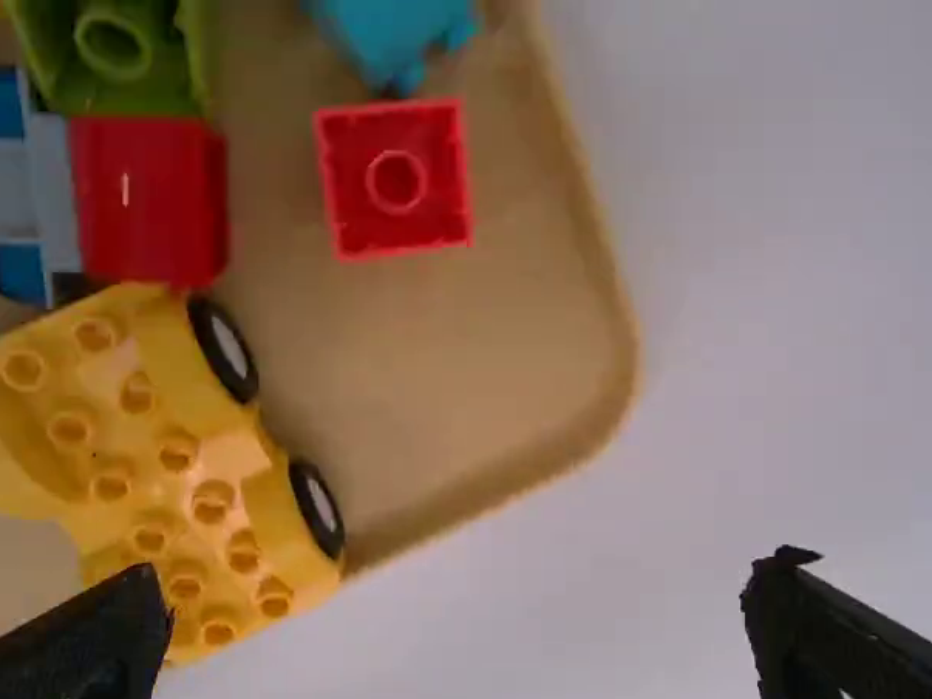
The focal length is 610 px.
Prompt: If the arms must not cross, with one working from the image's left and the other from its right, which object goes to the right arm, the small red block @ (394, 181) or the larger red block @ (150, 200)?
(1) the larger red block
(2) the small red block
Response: 2

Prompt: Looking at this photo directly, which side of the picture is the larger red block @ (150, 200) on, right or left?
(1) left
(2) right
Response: 1

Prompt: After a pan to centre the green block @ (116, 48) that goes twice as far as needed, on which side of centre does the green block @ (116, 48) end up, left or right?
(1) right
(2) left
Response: 1

